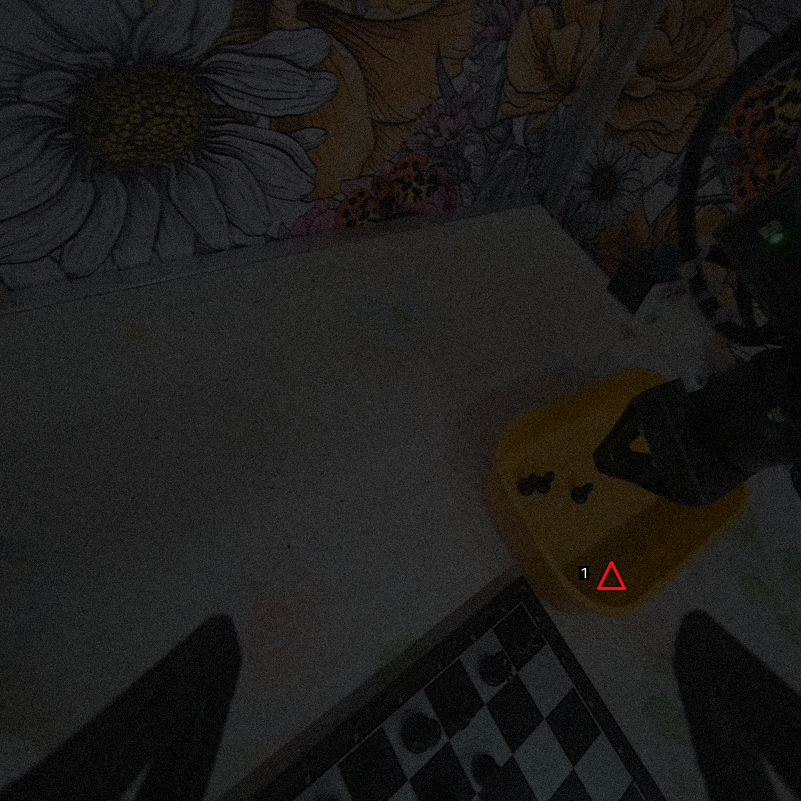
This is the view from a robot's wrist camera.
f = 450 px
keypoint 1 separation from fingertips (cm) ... 35.6
